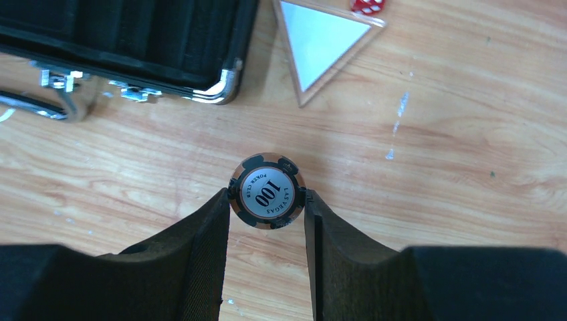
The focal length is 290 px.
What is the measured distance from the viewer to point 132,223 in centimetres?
19.9

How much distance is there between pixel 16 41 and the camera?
0.490ft

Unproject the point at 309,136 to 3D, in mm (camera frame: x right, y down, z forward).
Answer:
(18, -14, 184)

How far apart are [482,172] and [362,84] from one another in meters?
0.094

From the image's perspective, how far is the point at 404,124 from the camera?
180 millimetres

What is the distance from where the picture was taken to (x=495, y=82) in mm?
173

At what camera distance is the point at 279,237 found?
0.634 feet

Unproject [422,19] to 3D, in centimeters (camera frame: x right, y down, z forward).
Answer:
(8.5, -8.4, 17.2)

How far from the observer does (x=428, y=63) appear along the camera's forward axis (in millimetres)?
175

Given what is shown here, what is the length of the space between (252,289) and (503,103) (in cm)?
20.1

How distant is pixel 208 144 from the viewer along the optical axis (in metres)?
0.189

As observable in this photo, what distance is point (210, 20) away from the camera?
172 mm

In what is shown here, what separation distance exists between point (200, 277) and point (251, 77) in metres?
0.133

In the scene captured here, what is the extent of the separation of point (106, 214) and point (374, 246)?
0.192 m

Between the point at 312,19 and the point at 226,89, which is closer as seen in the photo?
the point at 226,89

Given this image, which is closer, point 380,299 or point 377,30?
point 380,299

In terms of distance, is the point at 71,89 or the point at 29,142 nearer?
the point at 71,89
